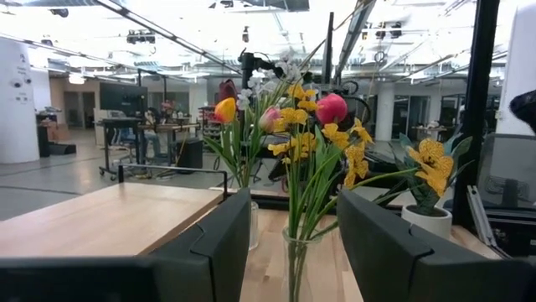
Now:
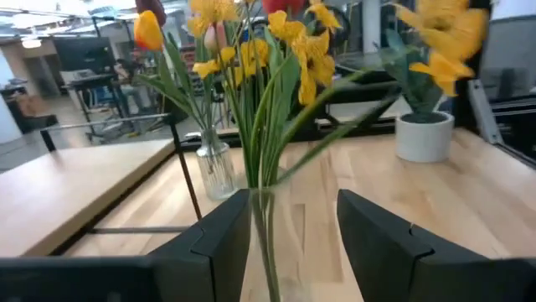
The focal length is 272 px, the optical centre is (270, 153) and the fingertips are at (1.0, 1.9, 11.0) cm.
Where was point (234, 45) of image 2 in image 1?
[296, 136]
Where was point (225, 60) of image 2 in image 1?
[291, 146]
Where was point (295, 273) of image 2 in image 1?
out of view
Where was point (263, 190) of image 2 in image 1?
[299, 242]
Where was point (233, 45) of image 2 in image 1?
[296, 136]
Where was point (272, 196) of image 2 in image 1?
[305, 248]
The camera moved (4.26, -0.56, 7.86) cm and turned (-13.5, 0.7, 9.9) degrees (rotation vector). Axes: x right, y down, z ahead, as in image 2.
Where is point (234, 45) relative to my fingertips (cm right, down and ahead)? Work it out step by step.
Match in image 1: (296, 136)
Lens distortion: small
With the camera's turn undone = (296, 136) rotated by (13.5, -0.7, -9.9) degrees = (285, 66)
Parallax in x = 285 − 234 = 51 px
Pixels from centre = 285 − 270 = 15 px
Depth = (focal length × move right − pixels from centre × move ahead) ÷ parallax = (272 × 4.26 − 15 × 7.86) ÷ 51 = (1158.72 − 117.9) ÷ 51 = 1040.82 ÷ 51 = 20.4 cm
Right of the camera = (x − centre x) × depth ÷ focal length = (234 − 270) × 20.4 ÷ 272 = -2.7 cm
Down from the camera = (y − centre y) × depth ÷ focal length = (45 − 153) × 20.4 ÷ 272 = -8.1 cm
Offset = (right, down, depth) − fingertips = (-2.7, -8.1, 20.4) − (1.0, 1.9, 11.0) = (-3.7, -10.0, 9.4) cm
Is that point where the fingertips would close? no
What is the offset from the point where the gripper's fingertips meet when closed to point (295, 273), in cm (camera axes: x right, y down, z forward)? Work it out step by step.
Match in image 1: out of view, so can't triangulate
Depth by eye ≈ 31.9 cm
Right of the camera = (x − centre x) × depth ÷ focal length = (295 − 270) × 31.9 ÷ 272 = 2.9 cm
Down from the camera = (y − centre y) × depth ÷ focal length = (273 − 153) × 31.9 ÷ 272 = 14.1 cm
Offset = (right, down, depth) − fingertips = (2.9, 14.1, 31.9) − (1.0, 1.9, 11.0) = (1.9, 12.2, 20.9) cm
Is that point where the fingertips would close? no
